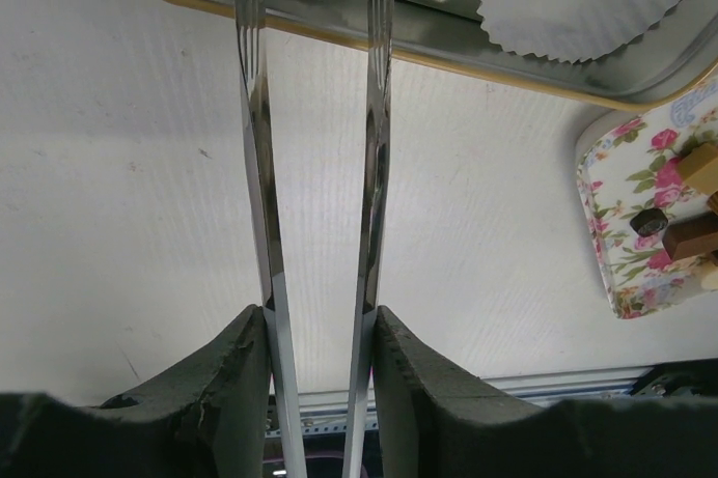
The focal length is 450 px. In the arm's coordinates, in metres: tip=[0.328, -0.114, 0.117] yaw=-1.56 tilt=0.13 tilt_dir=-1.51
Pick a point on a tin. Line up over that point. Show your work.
Tin: pixel (463, 49)
Spot straight below the gripper: (298, 138)
Gap right in the picture ≈ 0.052 m
Gap up in the picture ≈ 0.059 m
Picture right, in the arm's axes = (cos(yaw), sin(yaw)) = (cos(-1.56), sin(-1.56)) = (0.011, -1.000)
Picture up, in the arm's axes = (-sin(yaw), cos(yaw)) = (1.000, 0.011)
Move = gap right · picture right + gap up · picture up = 0.052 · (0.011, -1.000) + 0.059 · (1.000, 0.011) = (0.060, -0.051) m
Target = tip + move = (0.328, -0.114) + (0.060, -0.051) = (0.388, -0.165) m
Length of the move = √(0.060² + (-0.051)²) = 0.079 m
Already lined up (within 0.02 m)? 0.079 ≥ 0.02, so no
